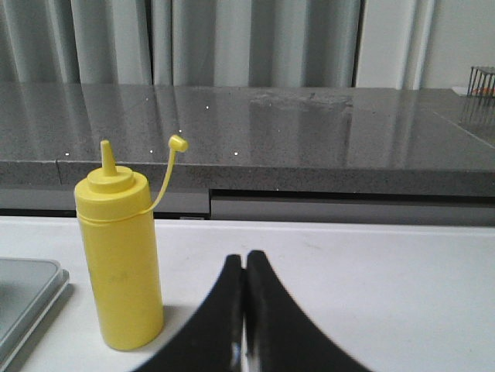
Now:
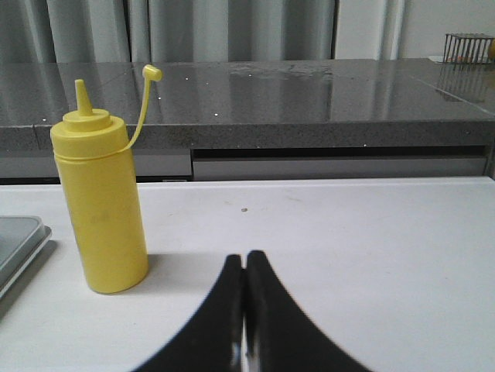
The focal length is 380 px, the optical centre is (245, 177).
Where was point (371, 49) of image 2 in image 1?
[394, 76]
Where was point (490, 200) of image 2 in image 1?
out of view
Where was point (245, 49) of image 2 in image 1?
[266, 71]
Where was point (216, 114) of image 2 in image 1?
[235, 153]
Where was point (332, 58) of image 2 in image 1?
[353, 85]
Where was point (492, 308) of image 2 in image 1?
out of view
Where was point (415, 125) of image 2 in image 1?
[439, 174]
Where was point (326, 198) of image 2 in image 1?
[345, 246]
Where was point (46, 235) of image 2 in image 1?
[63, 281]
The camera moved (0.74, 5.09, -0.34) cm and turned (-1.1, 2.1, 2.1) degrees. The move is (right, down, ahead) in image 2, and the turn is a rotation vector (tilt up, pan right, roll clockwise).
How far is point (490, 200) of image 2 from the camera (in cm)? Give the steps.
In image 1: out of view, so can't triangulate
Depth by eye ≈ 53.1 cm
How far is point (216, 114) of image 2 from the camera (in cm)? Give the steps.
In image 1: (235, 153)
Lens distortion: small
Without the rotation = (235, 153) rotated by (1.1, -2.1, -2.1) degrees = (220, 146)
Disparity in y = 146 − 114 = 32 px
Pixels from centre = 146 − 177 = -31 px
Depth = (focal length × move down − pixels from centre × move ahead) ÷ disparity = (380 × 5.09 − (-31) × (-0.34)) ÷ 32 = (1934.2 − 10.54) ÷ 32 = 1923.66 ÷ 32 = 60.1 cm
